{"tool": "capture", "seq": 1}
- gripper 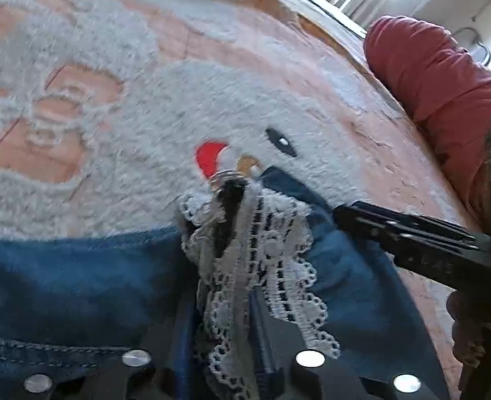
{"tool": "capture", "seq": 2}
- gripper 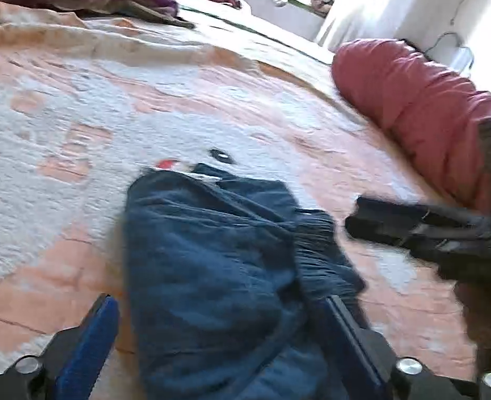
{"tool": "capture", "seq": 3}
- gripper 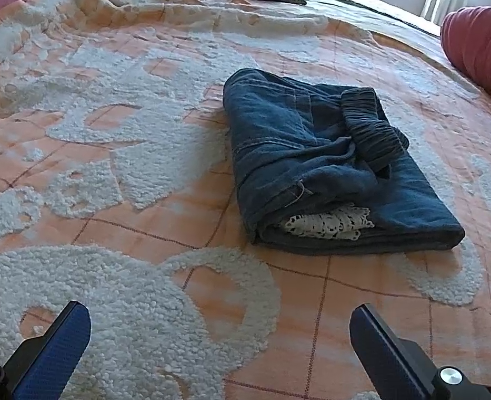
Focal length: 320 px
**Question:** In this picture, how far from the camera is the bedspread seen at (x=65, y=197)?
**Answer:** 0.208 metres.

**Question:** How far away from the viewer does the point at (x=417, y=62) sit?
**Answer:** 0.643 metres.

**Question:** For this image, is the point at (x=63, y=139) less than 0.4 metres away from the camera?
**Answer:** Yes.

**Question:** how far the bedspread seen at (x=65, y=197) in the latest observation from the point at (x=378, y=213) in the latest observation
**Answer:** 0.225 metres.

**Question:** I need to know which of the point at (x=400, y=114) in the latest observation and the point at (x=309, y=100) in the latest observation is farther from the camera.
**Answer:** The point at (x=400, y=114) in the latest observation.

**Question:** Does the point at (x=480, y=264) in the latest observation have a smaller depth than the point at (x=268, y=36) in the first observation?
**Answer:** Yes.

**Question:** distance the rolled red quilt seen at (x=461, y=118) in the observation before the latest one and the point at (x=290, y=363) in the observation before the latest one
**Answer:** 0.731 metres.

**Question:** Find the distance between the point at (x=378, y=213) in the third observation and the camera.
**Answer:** 0.214 metres.

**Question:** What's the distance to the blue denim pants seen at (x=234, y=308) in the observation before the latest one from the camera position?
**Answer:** 0.167 metres.

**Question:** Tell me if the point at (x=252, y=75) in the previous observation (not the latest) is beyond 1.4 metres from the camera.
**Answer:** No.

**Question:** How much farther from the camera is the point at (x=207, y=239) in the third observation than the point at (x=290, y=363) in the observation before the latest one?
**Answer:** 0.050 metres.

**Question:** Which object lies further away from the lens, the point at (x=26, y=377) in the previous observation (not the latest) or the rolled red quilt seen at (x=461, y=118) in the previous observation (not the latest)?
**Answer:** The rolled red quilt seen at (x=461, y=118) in the previous observation (not the latest).

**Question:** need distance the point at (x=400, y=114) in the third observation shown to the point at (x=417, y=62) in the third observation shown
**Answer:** 0.357 metres.

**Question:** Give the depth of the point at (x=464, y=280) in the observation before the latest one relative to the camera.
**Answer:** 0.145 metres.

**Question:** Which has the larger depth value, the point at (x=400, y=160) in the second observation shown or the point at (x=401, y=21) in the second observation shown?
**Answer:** The point at (x=401, y=21) in the second observation shown.

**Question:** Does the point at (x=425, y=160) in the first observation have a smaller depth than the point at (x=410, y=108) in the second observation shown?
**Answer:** Yes.

